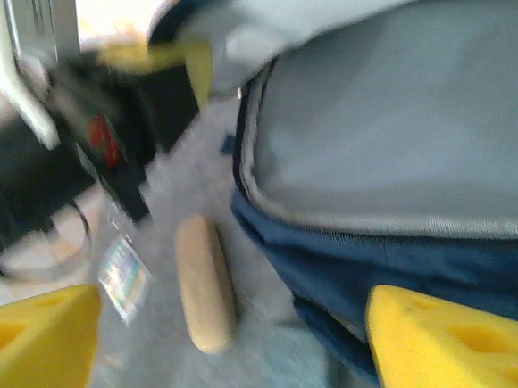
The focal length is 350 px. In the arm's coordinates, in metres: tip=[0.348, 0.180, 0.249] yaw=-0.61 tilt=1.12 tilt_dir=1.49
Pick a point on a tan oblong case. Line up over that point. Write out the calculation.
Tan oblong case: at (205, 281)
Going straight down, the gripper lands at: (476, 320)
Gap right in the picture ≈ -0.248 m
Gap up in the picture ≈ 0.046 m
Picture right, in the arm's axes = (cos(yaw), sin(yaw)) = (cos(-0.61), sin(-0.61)) = (0.820, -0.573)
Picture up, in the arm's axes = (-sin(yaw), cos(yaw)) = (0.573, 0.820)
Move = gap right · picture right + gap up · picture up = -0.248 · (0.820, -0.573) + 0.046 · (0.573, 0.820) = (-0.177, 0.180) m
Goal = tip + move = (0.348, 0.180) + (-0.177, 0.180) = (0.171, 0.360) m
Length of the move = √((-0.177)² + 0.180²) = 0.252 m
Already lined up (within 0.02 m)? 0.252 ≥ 0.02, so no
